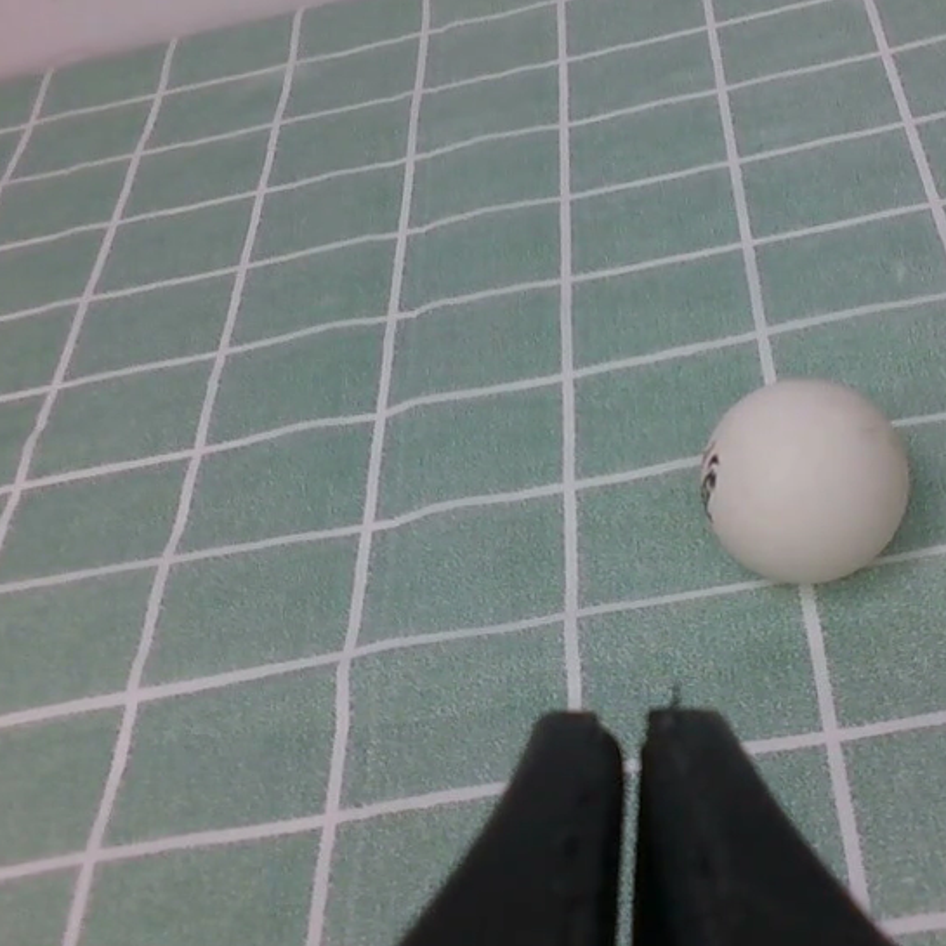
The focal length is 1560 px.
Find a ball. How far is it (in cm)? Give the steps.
Location: (806, 462)
Opposite edges: (700, 481), (908, 481)
Size in the image = 908 - 700 = 208 px
Real size ≈ 4.0 cm
Depth = focal length × real size / size in the image = 1560 × 4.0 / 208 = 30.0 cm
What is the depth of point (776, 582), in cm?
31.0
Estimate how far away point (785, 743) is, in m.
0.28
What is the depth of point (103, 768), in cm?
31.5
